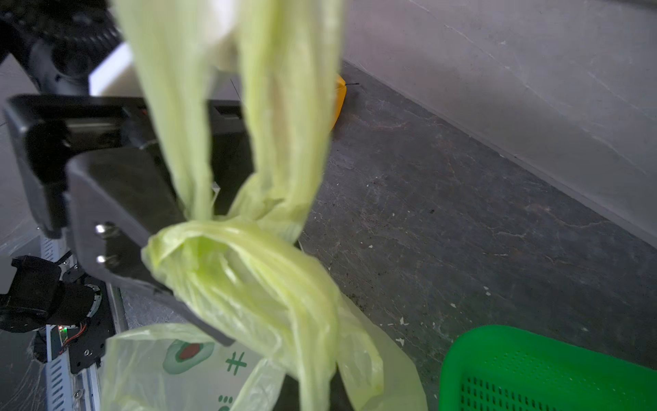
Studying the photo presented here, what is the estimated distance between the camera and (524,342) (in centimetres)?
22.1

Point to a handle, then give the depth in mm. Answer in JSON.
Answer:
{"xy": [309, 356], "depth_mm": 73}

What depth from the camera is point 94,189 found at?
7.5cm

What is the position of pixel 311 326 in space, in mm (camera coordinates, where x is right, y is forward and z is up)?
(-2, 74, -36)

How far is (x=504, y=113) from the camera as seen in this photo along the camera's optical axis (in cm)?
39.8

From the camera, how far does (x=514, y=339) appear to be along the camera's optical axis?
8.80 inches

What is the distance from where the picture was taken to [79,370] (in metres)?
0.370

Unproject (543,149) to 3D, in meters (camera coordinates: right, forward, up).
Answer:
(0.377, 0.380, 0.087)

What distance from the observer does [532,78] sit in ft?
1.122

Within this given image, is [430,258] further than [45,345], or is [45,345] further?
[45,345]

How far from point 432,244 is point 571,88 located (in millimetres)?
270

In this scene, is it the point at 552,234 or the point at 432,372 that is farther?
the point at 552,234

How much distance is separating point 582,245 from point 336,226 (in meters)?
0.360

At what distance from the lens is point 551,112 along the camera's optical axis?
1.135 ft

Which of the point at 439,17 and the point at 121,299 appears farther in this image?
the point at 121,299

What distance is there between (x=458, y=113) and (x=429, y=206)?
211 mm

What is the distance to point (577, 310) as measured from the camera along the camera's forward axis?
0.300 metres

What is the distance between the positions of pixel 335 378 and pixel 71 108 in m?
0.126

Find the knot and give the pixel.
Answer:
[227,249]
